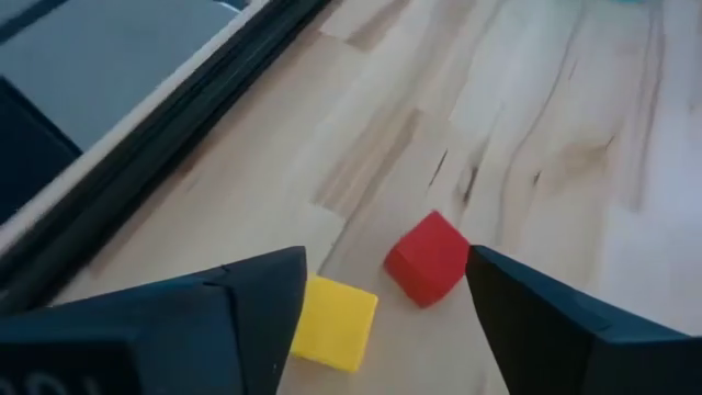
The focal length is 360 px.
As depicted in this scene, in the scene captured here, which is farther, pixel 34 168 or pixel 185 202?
pixel 34 168

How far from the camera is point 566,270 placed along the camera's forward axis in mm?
192

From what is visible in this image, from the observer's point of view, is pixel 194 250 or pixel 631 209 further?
pixel 631 209

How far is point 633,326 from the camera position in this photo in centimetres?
5.9

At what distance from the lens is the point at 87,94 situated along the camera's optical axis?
3.892 feet

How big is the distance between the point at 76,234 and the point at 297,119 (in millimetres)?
126

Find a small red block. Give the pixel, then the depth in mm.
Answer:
[427, 258], 156 mm

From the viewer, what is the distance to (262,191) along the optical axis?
192mm

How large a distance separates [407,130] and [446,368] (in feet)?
0.44

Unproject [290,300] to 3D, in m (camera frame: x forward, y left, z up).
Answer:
(0.087, 0.016, -0.024)

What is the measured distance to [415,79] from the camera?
0.24 m

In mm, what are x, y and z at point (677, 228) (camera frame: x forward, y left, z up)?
(212, -195, -17)

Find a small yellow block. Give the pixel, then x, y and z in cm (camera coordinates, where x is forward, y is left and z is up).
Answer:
[332, 323], at (12.9, 0.8, -4.4)

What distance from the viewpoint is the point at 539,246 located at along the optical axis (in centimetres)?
19.7

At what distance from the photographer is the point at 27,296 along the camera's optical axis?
0.15 m

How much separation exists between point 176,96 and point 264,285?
0.546 feet

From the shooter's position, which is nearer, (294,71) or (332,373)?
(332,373)

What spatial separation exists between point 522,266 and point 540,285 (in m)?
0.01

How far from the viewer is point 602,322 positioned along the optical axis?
0.06 metres
